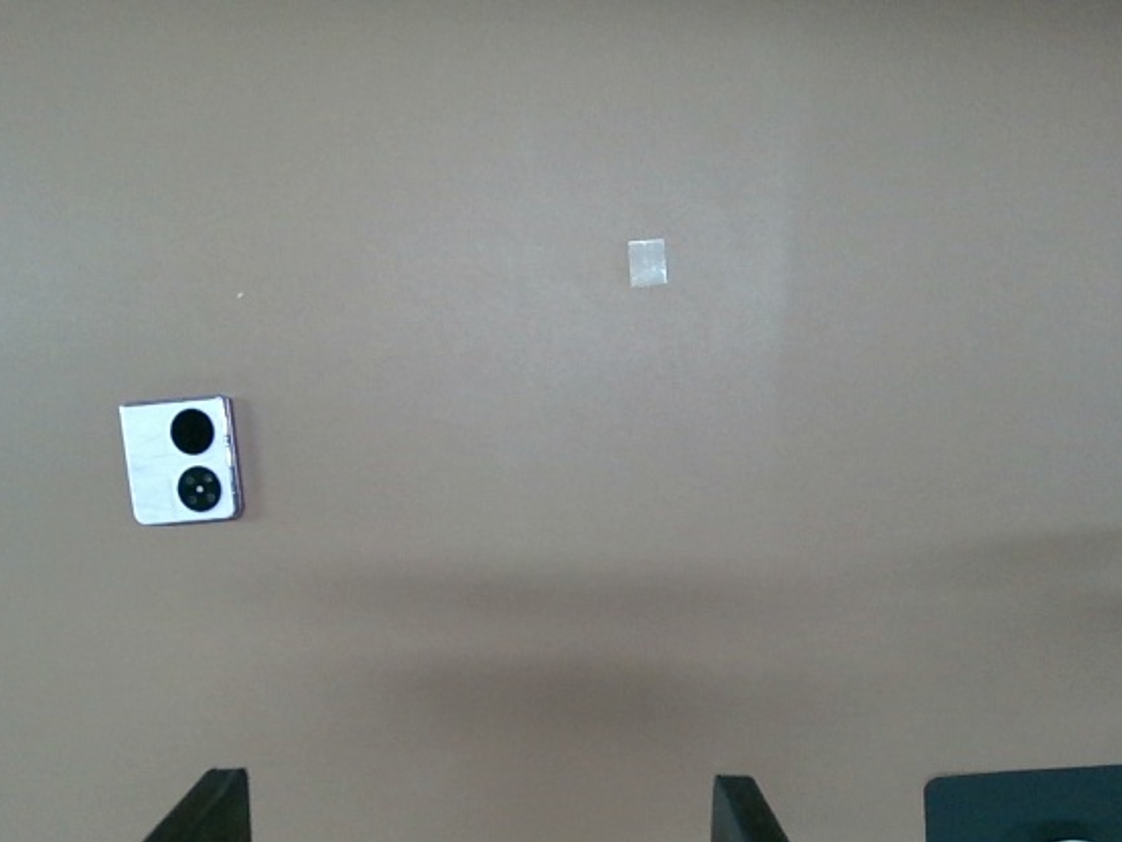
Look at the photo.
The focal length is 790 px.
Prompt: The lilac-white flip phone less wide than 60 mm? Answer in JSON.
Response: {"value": false}

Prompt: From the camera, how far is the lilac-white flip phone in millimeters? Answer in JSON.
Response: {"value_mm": 541}

